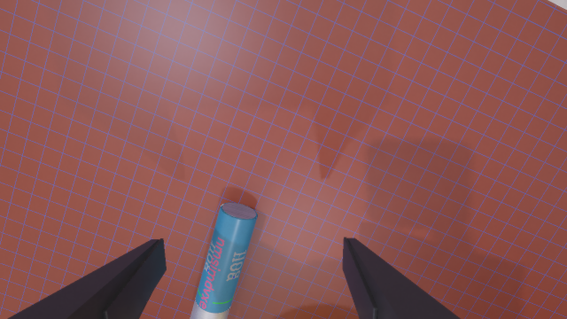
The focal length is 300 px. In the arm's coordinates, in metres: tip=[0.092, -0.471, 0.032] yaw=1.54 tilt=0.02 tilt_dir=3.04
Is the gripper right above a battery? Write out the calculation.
Battery: pixel (224, 261)
Spot straight below the gripper: (261, 207)
Offset right in the picture ≈ -0.016 m
Offset up in the picture ≈ -0.020 m
Picture right, in the arm's axes = (cos(yaw), sin(yaw)) = (cos(1.54), sin(1.54)) = (0.031, 1.000)
Picture up, in the arm's axes = (-sin(yaw), cos(yaw)) = (-1.000, 0.031)
Move = offset right × picture right + offset up × picture up = -0.016 × (0.031, 1.000) + (-0.020) × (-1.000, 0.031) = (0.020, -0.017) m
New position = tip + move = (0.092, -0.471) + (0.020, -0.017) = (0.112, -0.488) m
Length of the move = √(0.020² + (-0.017)²) = 0.026 m
Lined up (within 0.02 m)? 0.026 ≥ 0.02, so no
